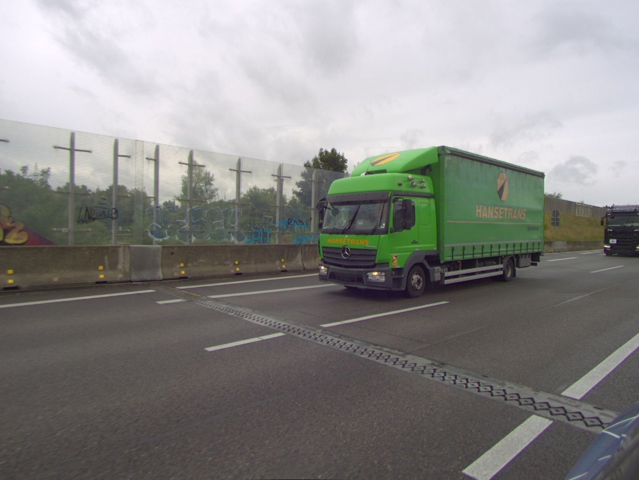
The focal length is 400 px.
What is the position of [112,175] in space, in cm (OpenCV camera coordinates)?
(-629, -188, 1164)

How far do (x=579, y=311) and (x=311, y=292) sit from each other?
571cm

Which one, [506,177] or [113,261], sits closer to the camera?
[113,261]

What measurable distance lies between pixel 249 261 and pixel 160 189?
12.4 ft

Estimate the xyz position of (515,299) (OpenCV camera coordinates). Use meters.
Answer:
(4.56, 1.33, 9.53)

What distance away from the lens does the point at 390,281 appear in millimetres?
9164

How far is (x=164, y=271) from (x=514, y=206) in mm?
11268

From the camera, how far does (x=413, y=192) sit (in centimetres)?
986

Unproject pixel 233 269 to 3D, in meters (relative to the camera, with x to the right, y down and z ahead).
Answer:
(-2.93, 0.94, 13.39)

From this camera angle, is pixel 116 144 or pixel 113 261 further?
pixel 116 144

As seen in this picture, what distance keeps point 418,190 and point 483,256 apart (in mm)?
3424

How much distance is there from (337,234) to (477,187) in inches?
171

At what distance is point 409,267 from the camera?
9626 millimetres

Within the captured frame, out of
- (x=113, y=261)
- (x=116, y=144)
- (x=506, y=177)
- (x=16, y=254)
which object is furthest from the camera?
(x=506, y=177)

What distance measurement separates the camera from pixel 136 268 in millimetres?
11219

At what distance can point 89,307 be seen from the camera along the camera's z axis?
25.4 feet

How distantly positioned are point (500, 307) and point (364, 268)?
2.97m

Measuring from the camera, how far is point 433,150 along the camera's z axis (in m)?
10.2

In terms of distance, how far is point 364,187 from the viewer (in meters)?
9.91

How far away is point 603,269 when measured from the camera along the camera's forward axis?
59.5ft

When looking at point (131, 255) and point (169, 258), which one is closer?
point (131, 255)

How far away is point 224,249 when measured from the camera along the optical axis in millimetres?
13227

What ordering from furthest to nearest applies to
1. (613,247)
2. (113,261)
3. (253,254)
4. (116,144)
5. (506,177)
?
(613,247) > (253,254) > (506,177) > (116,144) > (113,261)
